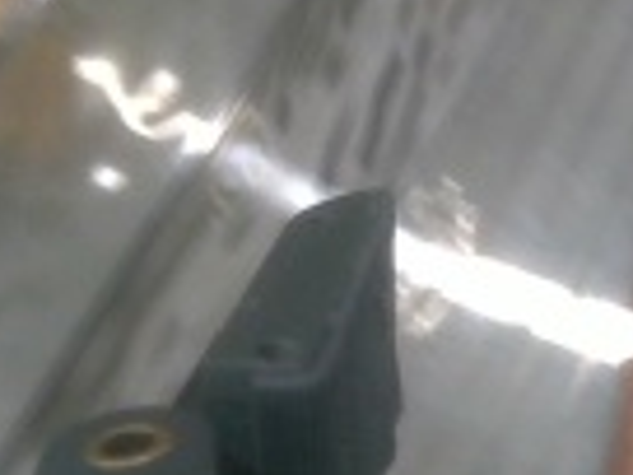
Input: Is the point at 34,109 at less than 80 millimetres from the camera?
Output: No
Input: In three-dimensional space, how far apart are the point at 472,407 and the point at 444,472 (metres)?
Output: Approximately 0.013 metres
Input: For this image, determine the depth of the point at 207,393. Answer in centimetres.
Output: Approximately 7.6 centimetres
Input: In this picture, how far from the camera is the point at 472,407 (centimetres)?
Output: Approximately 19.0 centimetres
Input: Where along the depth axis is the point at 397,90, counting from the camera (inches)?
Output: Approximately 7.1 inches
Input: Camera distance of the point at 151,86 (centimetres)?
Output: Approximately 18.2 centimetres
